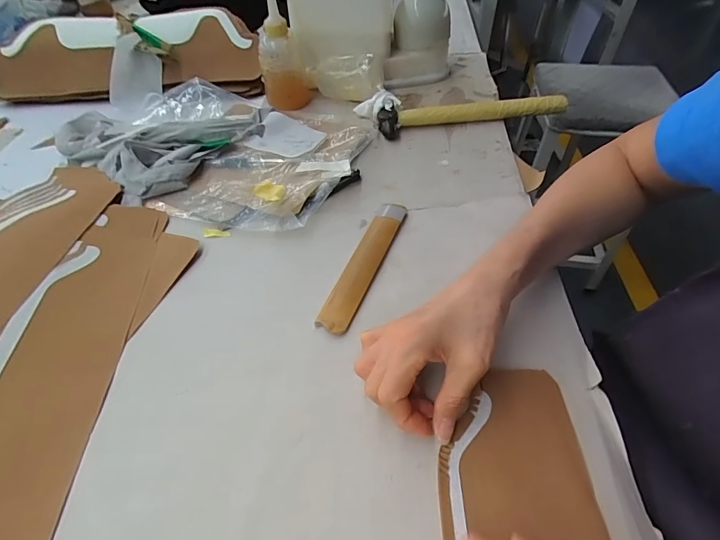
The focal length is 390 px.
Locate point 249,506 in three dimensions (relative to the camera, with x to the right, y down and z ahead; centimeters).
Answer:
(-7.3, 15.6, 26.0)

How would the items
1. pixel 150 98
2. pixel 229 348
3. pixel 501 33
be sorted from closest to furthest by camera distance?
1. pixel 229 348
2. pixel 150 98
3. pixel 501 33

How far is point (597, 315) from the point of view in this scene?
374 mm

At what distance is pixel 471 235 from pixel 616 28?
1.263 m

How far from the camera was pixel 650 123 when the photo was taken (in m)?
0.351

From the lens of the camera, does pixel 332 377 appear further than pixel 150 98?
No

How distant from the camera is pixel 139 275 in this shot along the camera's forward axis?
1.314ft

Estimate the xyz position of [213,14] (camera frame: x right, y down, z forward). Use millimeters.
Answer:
(-242, -420, 647)

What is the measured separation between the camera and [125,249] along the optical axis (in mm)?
420

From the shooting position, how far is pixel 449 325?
26.6cm

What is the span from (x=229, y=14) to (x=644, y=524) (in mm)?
800

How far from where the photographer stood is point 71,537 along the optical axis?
247 millimetres

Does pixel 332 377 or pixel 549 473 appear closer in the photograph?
pixel 549 473

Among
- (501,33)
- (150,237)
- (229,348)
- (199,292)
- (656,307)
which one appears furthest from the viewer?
(501,33)

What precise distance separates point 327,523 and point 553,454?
15.7 cm

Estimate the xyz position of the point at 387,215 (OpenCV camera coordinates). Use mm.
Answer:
(30, -60, 434)

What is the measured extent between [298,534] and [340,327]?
0.153 m

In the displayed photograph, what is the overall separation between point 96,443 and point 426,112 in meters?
0.518

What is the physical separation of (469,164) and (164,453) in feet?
1.441

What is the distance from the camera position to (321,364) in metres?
0.330

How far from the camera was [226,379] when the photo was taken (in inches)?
12.52

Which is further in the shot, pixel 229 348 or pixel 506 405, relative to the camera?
pixel 229 348

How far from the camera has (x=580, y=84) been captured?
103.5 cm
